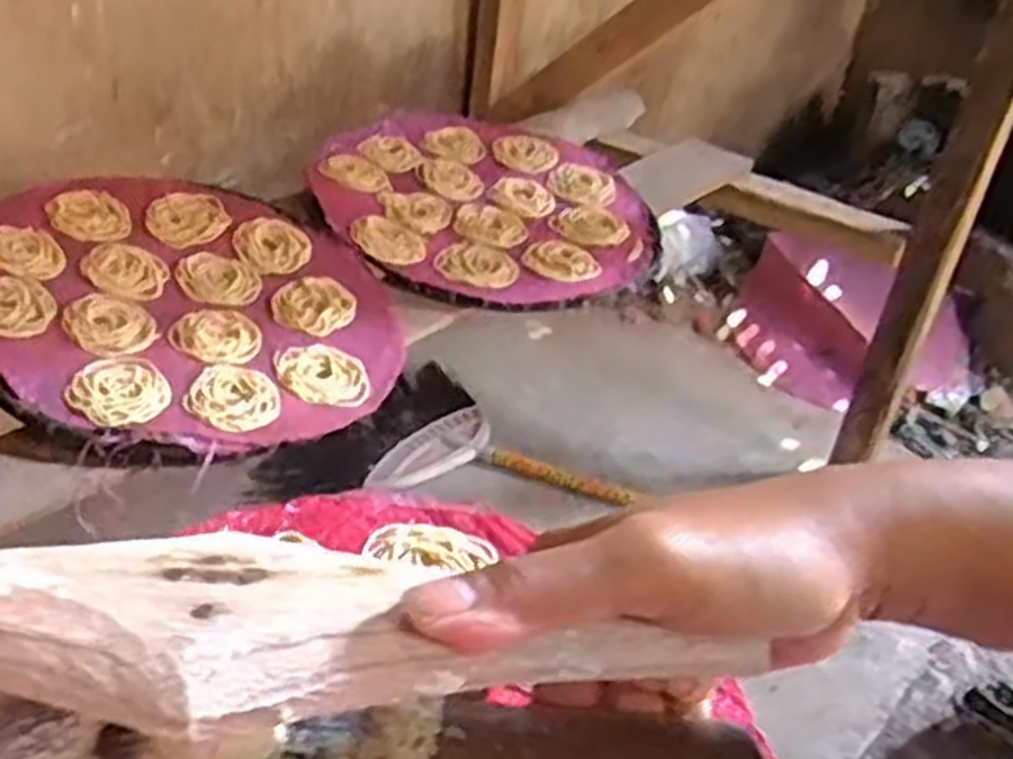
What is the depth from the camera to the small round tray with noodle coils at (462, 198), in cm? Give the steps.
Opposite edges: (307, 185), (658, 244)
Real size across the line of sight ≈ 36.7 cm
Apparent size = √((658 - 307)² + (244 - 185)²) = 356 px
Focal length ≈ 1020 px
Depth = focal length × real size / apparent size = 1020 × 36.7 / 356 = 105.2 cm
